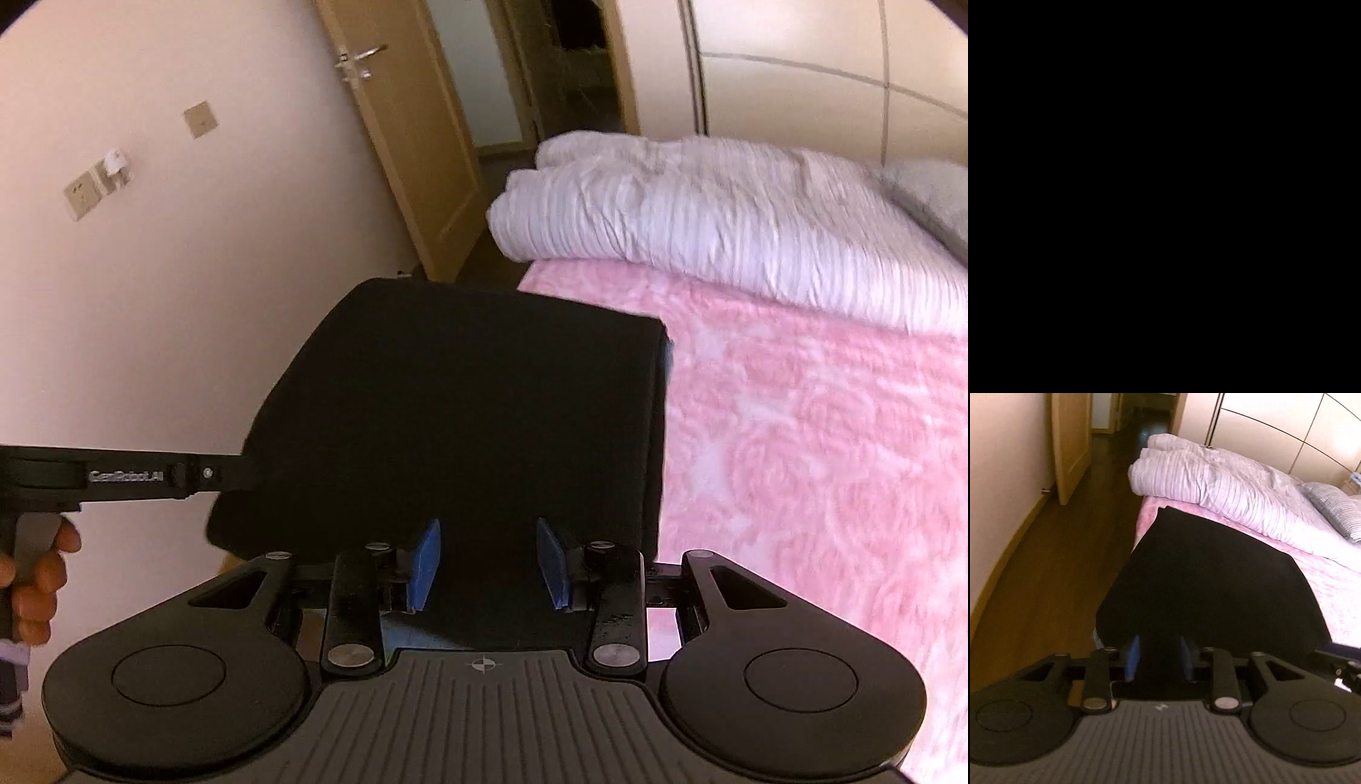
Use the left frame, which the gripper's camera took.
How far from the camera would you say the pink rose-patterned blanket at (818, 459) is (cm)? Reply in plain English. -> In this image, the depth of the pink rose-patterned blanket at (818, 459) is roughly 43.3 cm.
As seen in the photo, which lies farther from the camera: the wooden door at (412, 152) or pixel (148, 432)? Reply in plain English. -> Of the wooden door at (412, 152) and pixel (148, 432), the one farther from the camera is the wooden door at (412, 152).
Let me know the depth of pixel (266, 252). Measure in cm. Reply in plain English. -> The depth of pixel (266, 252) is 113.6 cm.
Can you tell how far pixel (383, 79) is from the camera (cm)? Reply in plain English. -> Looking through the camera, pixel (383, 79) is about 119.8 cm away.
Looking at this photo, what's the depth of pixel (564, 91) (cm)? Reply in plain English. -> The z-distance from the camera to pixel (564, 91) is 302.8 cm.
